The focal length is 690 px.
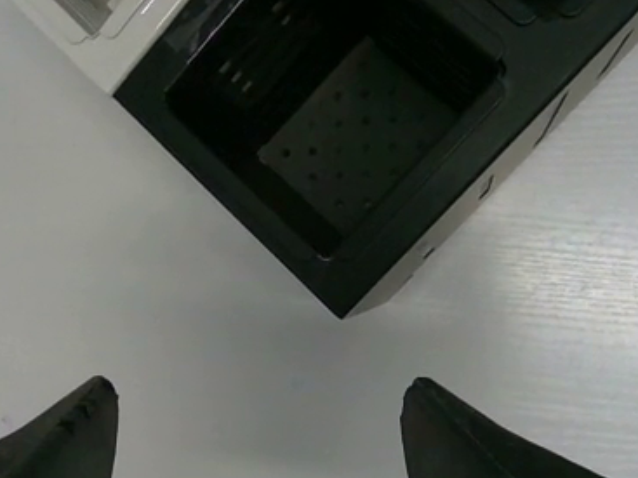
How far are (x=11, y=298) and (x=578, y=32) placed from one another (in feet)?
1.03

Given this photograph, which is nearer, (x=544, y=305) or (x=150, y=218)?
(x=544, y=305)

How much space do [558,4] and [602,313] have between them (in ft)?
0.54

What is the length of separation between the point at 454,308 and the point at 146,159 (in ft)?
0.58

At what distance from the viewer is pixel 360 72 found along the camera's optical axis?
1.038 feet

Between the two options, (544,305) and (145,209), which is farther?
(145,209)

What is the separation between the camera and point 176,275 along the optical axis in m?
0.35

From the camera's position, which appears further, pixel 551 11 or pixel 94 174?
pixel 94 174

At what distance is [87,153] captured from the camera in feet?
1.20

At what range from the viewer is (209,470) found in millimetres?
345

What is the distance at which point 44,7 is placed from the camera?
230 mm

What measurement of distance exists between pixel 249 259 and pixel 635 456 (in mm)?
200

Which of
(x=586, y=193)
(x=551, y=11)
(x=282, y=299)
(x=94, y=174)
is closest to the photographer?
(x=551, y=11)

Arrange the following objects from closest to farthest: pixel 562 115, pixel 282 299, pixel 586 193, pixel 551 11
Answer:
1. pixel 551 11
2. pixel 562 115
3. pixel 586 193
4. pixel 282 299

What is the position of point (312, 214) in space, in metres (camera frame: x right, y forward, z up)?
(-0.003, 0.297, 0.010)

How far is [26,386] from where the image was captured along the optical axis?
368mm

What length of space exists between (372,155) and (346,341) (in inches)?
3.57

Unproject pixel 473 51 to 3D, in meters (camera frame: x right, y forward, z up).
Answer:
(0.044, 0.205, 0.054)

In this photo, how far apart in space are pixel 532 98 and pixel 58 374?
0.29 meters

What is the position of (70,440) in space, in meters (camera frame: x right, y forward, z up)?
(-0.041, 0.108, -0.033)

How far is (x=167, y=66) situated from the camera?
0.22m

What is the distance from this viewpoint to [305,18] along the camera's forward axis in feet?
0.85

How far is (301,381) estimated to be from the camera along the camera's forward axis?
0.34 m
